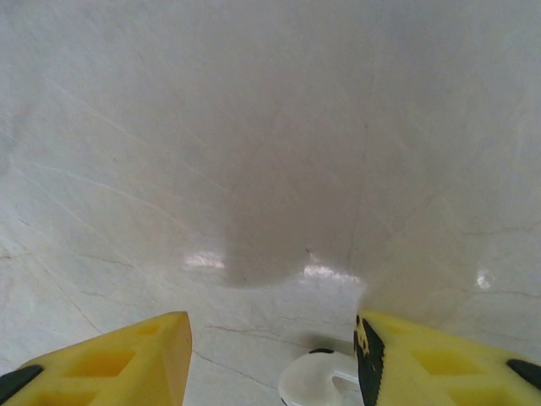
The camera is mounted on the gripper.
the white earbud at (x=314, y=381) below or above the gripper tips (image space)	Below.
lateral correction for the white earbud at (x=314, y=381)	Right by 1.3 centimeters.
